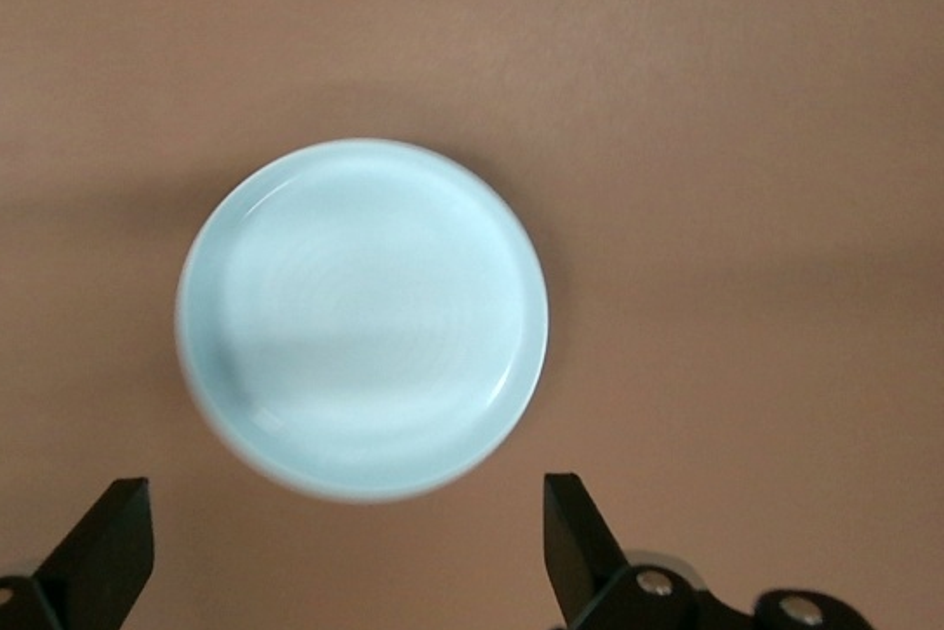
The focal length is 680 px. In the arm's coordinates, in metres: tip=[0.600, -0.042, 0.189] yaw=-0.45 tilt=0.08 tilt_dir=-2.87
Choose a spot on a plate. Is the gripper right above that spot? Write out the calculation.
Plate: at (362, 296)
Going straight down, the gripper lands at: (388, 297)
Offset right in the image ~ -0.014 m
Offset up in the image ~ 0.001 m
Image right, in the arm's axes = (cos(yaw), sin(yaw)) = (cos(-0.45), sin(-0.45)) = (0.900, -0.435)
Image up, in the arm's axes = (-sin(yaw), cos(yaw)) = (0.435, 0.900)
Move = offset right * image right + offset up * image up = -0.014 * (0.900, -0.435) + 0.001 * (0.435, 0.900) = (-0.012, 0.007) m
New position = tip + move = (0.600, -0.042) + (-0.012, 0.007) = (0.588, -0.035) m
Length of the move = sqrt((-0.012)**2 + 0.007**2) = 0.014 m
Lined up (within 0.02 m)? 0.014 < 0.02, so yes
